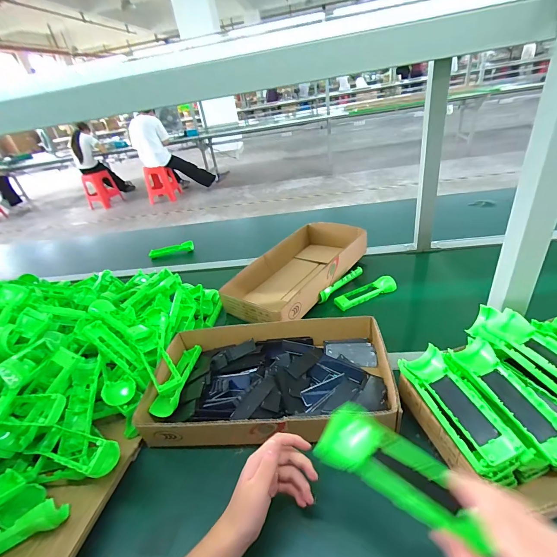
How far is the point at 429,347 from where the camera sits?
0.469 metres

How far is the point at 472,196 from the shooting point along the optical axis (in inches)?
46.71

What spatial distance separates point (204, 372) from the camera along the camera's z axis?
586mm

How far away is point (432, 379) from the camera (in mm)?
441

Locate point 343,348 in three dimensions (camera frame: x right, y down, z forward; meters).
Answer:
(0.131, 0.141, 0.622)

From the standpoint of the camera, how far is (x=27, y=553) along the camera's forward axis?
0.406 m

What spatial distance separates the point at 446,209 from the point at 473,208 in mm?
94

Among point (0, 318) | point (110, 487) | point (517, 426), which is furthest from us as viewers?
point (0, 318)

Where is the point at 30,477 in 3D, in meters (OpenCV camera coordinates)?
(-0.372, 0.298, 0.463)

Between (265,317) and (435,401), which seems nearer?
(435,401)

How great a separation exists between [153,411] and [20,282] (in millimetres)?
686

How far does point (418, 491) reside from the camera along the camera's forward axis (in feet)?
0.972

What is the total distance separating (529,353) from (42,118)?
76.3cm

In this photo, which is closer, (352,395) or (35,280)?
(352,395)

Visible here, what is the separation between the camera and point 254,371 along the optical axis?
1.929 feet

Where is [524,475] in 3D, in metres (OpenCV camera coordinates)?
(0.310, 0.249, 0.389)

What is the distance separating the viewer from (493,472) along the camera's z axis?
359 mm

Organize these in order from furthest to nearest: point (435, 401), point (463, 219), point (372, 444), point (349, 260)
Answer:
point (463, 219)
point (349, 260)
point (435, 401)
point (372, 444)

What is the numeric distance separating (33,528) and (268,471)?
33.7 centimetres

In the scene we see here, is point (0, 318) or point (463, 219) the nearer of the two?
point (0, 318)

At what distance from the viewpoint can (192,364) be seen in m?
0.633

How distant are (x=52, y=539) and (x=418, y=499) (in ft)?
1.558

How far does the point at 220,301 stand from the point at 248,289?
0.299 feet
